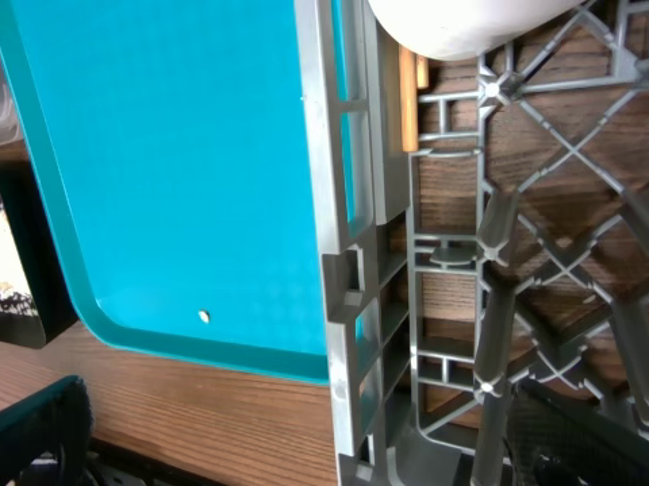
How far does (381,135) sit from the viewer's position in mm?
192

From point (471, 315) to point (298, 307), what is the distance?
0.375 feet

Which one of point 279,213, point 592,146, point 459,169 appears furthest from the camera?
point 279,213

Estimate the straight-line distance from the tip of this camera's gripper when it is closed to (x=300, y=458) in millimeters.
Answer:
299

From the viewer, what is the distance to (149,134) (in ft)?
1.05

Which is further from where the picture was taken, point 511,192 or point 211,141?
point 211,141

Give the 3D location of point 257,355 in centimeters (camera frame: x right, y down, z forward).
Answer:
(-5.1, 8.6, 33.3)

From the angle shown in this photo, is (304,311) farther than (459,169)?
Yes

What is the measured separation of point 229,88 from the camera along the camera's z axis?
27.9cm

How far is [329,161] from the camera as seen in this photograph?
15.8 centimetres

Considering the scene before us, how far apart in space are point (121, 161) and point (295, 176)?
0.16 m

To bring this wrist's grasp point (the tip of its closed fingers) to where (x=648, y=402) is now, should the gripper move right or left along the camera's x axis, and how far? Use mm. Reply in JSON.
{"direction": "right", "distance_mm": 124}

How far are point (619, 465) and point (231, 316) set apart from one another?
0.969ft

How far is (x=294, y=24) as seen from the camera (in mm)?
249

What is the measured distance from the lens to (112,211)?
0.36 meters

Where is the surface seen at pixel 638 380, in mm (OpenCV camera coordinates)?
(121, 53, 176)

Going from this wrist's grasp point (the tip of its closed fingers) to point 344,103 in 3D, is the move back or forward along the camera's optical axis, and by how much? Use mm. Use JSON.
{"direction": "forward", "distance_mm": 72}

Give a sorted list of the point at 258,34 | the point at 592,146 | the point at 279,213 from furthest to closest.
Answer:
the point at 279,213 → the point at 258,34 → the point at 592,146

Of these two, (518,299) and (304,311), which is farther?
(304,311)

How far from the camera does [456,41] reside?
0.501 feet

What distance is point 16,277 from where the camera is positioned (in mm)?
461

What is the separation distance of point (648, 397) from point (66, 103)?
1.362ft

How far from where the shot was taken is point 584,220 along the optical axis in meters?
0.21

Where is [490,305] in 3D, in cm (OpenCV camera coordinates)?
(8.4, 3.2, 23.0)

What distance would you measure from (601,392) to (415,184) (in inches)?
5.49

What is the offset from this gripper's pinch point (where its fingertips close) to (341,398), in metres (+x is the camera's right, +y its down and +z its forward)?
(0.013, 0.033, 0.095)

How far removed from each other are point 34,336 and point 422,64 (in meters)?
0.45
